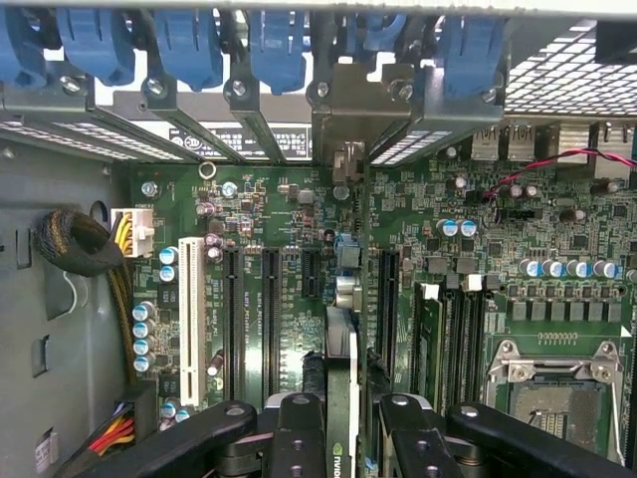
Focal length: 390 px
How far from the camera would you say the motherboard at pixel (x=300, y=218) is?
approx. 0.206 metres
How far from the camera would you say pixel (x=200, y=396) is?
approx. 0.201 metres
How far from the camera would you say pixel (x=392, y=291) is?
approx. 0.205 metres
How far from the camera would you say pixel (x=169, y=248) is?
approx. 0.199 metres
